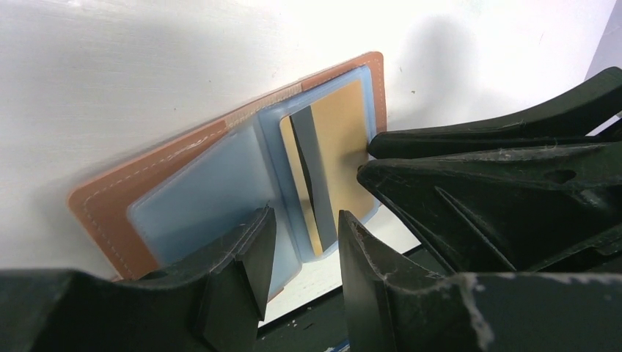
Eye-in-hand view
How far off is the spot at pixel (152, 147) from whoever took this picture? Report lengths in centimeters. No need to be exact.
12 cm
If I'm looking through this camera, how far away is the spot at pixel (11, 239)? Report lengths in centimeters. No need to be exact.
10 cm
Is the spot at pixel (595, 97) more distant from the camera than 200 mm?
No
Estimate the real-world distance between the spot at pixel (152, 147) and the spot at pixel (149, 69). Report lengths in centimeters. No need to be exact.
3 cm
